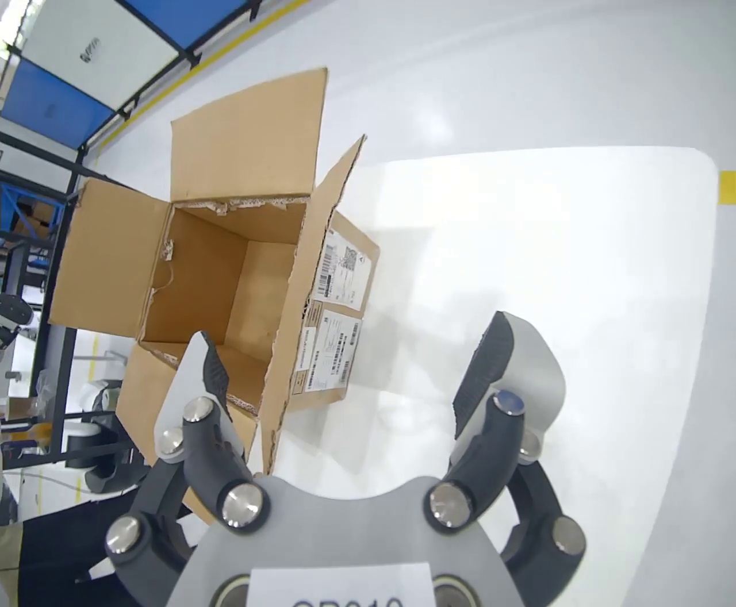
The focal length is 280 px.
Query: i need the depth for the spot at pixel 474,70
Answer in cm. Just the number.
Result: 105.9
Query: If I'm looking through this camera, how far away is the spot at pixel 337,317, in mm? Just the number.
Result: 352
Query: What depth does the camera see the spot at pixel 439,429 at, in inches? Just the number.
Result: 13.1
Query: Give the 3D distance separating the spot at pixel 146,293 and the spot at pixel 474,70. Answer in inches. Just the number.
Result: 53.9
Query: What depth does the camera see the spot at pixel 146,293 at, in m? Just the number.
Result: 0.436
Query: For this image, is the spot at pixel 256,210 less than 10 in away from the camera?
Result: Nope.
